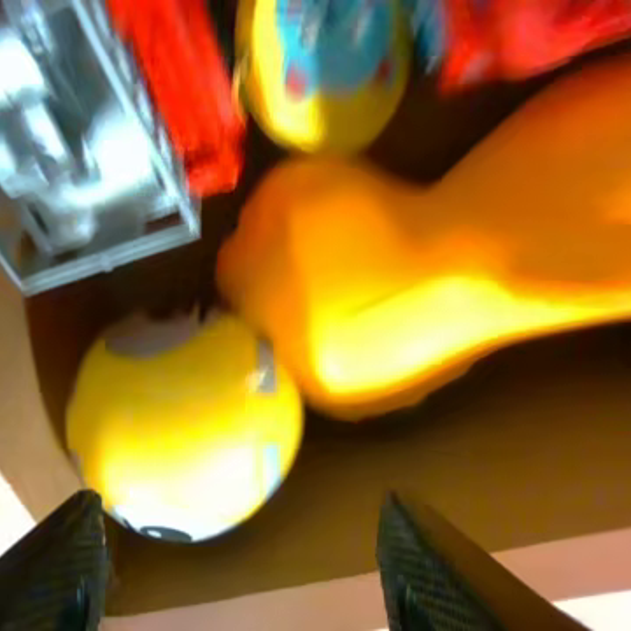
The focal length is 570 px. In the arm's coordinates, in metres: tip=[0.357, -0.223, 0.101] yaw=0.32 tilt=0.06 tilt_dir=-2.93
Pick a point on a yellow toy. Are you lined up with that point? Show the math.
Yellow toy: pixel (184, 414)
Spot straight below the gripper: (253, 393)
Offset right in the image ~ -0.016 m
Offset up in the image ~ -0.003 m
Image right, in the arm's axes = (cos(yaw), sin(yaw)) = (cos(0.32), sin(0.32)) = (0.949, 0.315)
Image up, in the arm's axes = (-sin(yaw), cos(yaw)) = (-0.315, 0.949)
Move = offset right * image right + offset up * image up = -0.016 * (0.949, 0.315) + (-0.003) * (-0.315, 0.949) = (-0.014, -0.008) m
Goal = tip + move = (0.357, -0.223) + (-0.014, -0.008) = (0.343, -0.231) m
Distance to move = sqrt((-0.014)**2 + (-0.008)**2) = 0.016 m
Lined up (within 0.02 m)? 0.016 < 0.02, so yes
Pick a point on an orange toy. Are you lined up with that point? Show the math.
Orange toy: pixel (617, 212)
Spot straight below the gripper: (253, 393)
Offset right in the image ~ 0.072 m
Offset up in the image ~ 0.043 m
Image right, in the arm's axes = (cos(yaw), sin(yaw)) = (cos(0.32), sin(0.32)) = (0.949, 0.315)
Image up, in the arm's axes = (-sin(yaw), cos(yaw)) = (-0.315, 0.949)
Move = offset right * image right + offset up * image up = 0.072 * (0.949, 0.315) + 0.043 * (-0.315, 0.949) = (0.055, 0.063) m
Goal = tip + move = (0.357, -0.223) + (0.055, 0.063) = (0.412, -0.160) m
Distance to move = sqrt(0.055**2 + 0.063**2) = 0.084 m
Lined up (within 0.02 m)? 0.084 >= 0.02, so no
